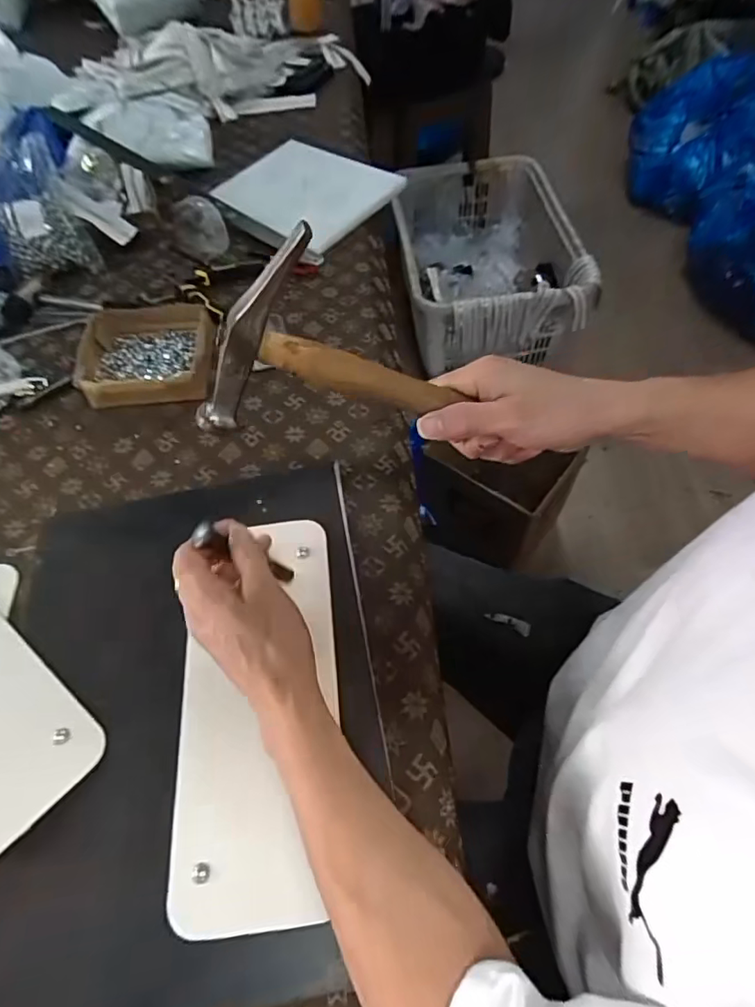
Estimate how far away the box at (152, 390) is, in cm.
63.5
